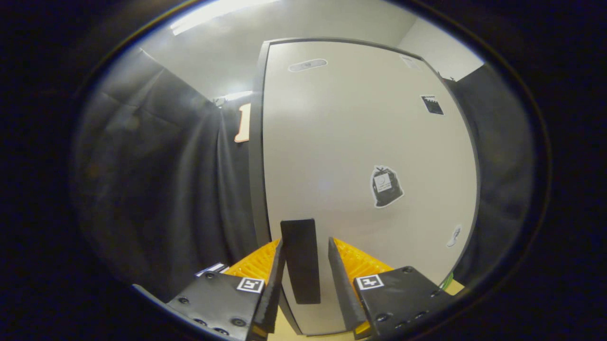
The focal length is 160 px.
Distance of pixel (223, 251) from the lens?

Approximately 613 millimetres.

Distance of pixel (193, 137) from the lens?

Approximately 644 millimetres.

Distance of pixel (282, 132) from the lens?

Approximately 168 millimetres.

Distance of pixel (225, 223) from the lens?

Approximately 658 millimetres.

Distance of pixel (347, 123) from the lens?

Approximately 159 millimetres.

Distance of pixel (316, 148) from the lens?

Approximately 162 millimetres.

